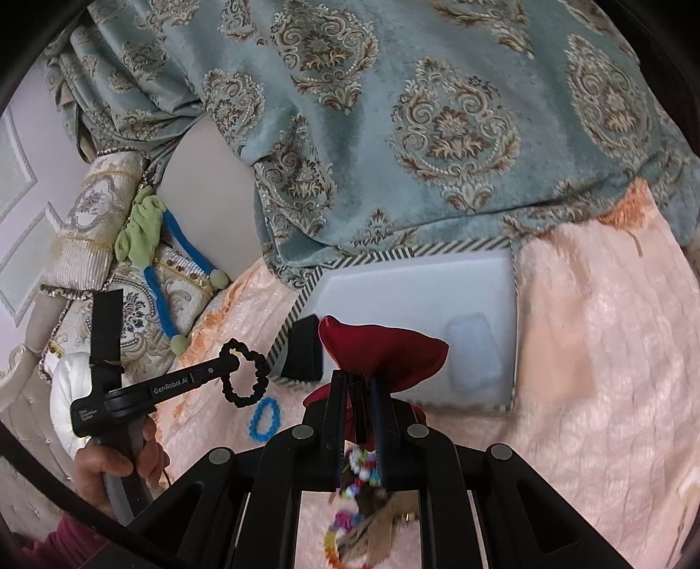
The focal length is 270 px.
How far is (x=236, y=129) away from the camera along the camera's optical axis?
43.5 cm

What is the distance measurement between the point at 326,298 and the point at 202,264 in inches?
25.06

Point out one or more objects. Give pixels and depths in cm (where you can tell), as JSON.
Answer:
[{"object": "blue bead bracelet", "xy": [264, 416]}, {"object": "red bow clip", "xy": [381, 346], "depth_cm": 13.3}, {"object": "scrunchie", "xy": [245, 372], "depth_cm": 41.7}]

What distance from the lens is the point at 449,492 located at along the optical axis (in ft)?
0.163

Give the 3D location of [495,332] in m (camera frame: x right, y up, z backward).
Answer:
(0.154, -0.024, -0.264)

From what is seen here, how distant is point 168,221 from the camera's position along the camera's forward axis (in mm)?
763

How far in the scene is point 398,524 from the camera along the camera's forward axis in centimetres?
18.2

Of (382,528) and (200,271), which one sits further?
(200,271)

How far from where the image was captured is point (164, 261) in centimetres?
77.4

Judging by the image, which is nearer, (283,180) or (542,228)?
(542,228)

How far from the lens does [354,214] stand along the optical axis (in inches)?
19.41

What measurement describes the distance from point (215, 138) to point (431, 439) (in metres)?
0.763

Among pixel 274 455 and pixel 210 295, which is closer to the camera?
pixel 274 455

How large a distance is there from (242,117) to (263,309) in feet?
1.385

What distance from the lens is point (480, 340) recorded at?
24.0 cm

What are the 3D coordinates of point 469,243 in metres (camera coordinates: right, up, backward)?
(0.158, 0.092, -0.335)

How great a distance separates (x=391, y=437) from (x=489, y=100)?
438 mm

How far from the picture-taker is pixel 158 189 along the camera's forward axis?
0.728 meters
